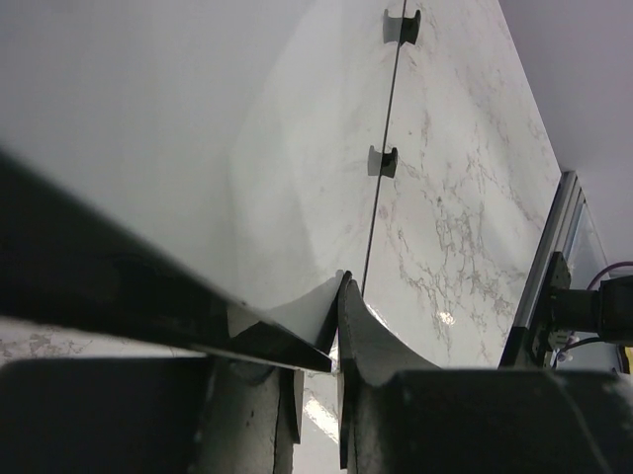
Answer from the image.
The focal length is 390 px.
camera distance pixel (595, 263) minus pixel (484, 208) (m) ... 0.303
range to pixel (599, 199) (m) ... 0.770
closer to viewer pixel (457, 271) vs pixel (592, 304) ... pixel (457, 271)
